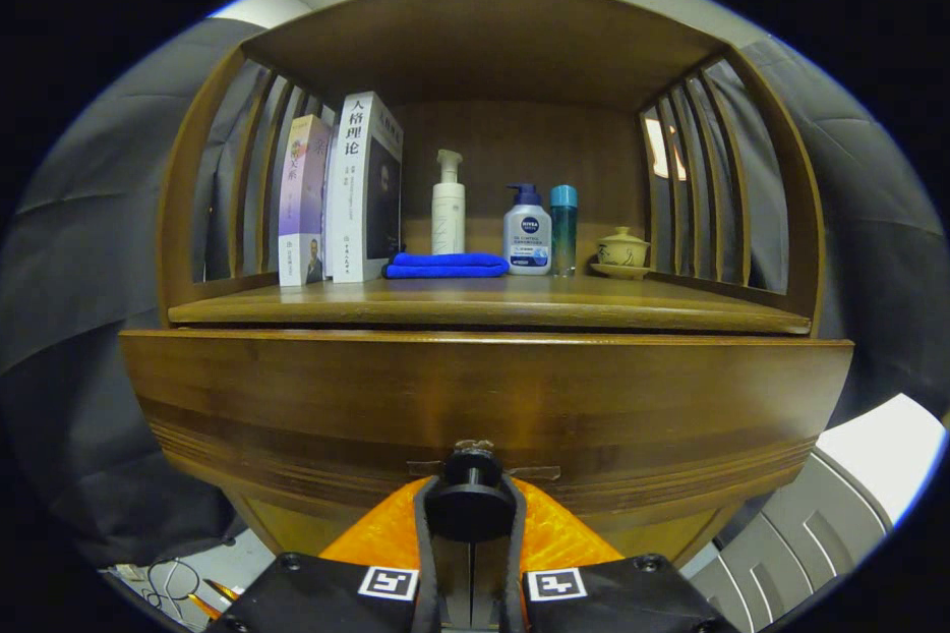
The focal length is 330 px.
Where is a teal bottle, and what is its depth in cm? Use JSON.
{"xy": [563, 227], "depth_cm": 38.8}
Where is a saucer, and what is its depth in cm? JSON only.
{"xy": [621, 271], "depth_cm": 40.0}
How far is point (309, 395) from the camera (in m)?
0.145
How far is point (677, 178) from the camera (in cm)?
33.7
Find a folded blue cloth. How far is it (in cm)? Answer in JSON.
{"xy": [447, 266], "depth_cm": 34.7}
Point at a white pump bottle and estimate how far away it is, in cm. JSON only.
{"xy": [449, 207], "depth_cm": 37.7}
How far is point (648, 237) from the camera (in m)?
0.451
